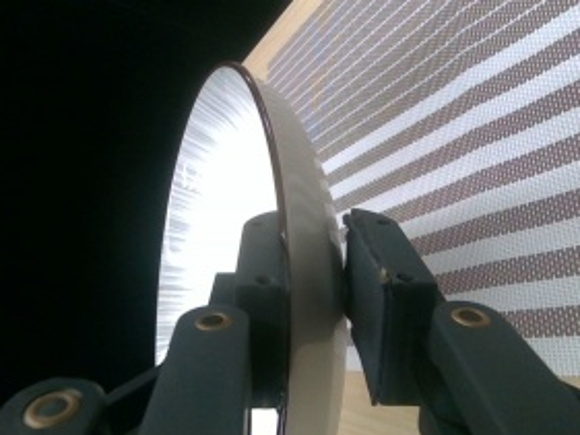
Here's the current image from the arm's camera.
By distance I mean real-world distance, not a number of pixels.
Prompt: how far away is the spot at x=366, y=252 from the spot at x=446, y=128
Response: About 18 centimetres

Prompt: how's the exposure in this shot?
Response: It's uneven, with a blown-out glare on the inside of the dish and a nearly black area on the left.

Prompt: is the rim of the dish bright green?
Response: no, it's dark brown

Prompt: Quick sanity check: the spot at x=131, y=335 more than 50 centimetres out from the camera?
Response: Yep

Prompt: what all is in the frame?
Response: A dark two-jaw gripper, a pale round dish with a dark rim, a striped woven mat and a bit of light wood surface.

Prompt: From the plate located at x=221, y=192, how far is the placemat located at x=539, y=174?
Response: About 14 centimetres

